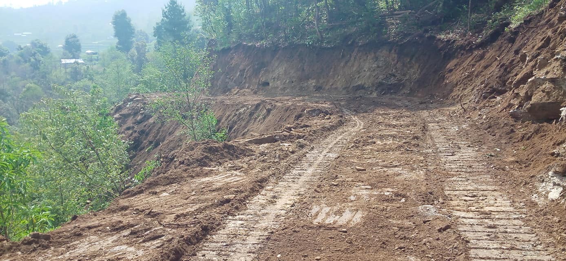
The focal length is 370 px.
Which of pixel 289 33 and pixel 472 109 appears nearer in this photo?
pixel 472 109

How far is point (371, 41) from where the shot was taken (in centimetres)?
2309

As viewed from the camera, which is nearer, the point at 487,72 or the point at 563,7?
the point at 563,7

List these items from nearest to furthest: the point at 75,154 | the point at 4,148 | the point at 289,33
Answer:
the point at 4,148 < the point at 75,154 < the point at 289,33

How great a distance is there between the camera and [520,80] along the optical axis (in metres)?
10.8

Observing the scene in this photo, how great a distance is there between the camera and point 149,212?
20.6 feet

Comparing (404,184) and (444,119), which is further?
(444,119)

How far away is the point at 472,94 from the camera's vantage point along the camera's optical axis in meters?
14.7

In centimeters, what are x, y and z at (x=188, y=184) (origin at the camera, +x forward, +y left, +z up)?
(779, 201, -115)

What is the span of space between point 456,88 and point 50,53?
87180mm

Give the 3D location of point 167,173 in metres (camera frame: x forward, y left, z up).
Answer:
(8.50, 2.66, -0.99)

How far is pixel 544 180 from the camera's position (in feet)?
20.2

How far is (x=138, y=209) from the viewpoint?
6.61m

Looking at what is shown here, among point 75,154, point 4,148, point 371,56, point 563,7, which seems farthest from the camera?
point 371,56

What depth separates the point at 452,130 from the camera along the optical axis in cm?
1111

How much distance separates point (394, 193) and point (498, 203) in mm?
1600

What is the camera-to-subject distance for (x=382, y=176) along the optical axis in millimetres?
7570

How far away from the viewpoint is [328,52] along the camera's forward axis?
83.2ft

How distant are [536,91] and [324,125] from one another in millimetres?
6265

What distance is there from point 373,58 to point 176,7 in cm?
3458

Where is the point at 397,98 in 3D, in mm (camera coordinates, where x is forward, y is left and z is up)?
(19125, -5950, 1686)

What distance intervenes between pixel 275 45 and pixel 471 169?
23.2 m

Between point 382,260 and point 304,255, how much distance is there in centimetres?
97
